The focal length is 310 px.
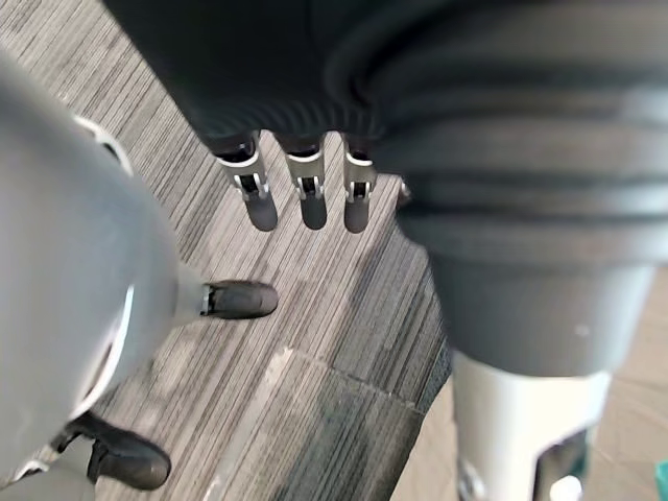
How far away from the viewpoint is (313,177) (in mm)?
161

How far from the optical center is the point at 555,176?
48 mm

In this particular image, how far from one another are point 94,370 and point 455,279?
197 millimetres

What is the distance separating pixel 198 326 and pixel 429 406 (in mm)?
462

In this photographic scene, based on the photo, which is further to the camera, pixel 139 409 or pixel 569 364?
pixel 139 409

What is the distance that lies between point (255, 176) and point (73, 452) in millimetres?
559

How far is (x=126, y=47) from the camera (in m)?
0.544

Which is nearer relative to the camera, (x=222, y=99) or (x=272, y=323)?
(x=222, y=99)

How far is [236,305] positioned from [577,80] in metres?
0.508

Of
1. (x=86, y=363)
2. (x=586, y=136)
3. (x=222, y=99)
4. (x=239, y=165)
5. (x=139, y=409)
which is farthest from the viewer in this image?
(x=139, y=409)

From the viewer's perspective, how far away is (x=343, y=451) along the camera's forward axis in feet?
1.917

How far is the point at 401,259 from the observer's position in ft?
2.064

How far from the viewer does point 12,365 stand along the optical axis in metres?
0.122

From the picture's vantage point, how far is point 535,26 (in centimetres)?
4.1

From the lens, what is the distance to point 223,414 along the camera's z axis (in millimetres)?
546

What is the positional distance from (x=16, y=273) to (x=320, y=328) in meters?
0.489

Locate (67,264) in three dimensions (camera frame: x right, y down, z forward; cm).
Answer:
(-12.6, 0.2, 14.5)

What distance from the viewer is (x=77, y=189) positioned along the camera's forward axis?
6.00 inches

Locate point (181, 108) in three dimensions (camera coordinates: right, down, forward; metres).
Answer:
(-0.043, -0.041, 0.085)

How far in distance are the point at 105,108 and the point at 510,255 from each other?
0.687m

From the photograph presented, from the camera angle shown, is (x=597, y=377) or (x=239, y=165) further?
(x=239, y=165)

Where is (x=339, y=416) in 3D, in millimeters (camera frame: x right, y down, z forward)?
(-5, 291, 586)

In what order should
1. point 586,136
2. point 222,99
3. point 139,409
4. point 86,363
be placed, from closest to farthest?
point 586,136 → point 222,99 → point 86,363 → point 139,409
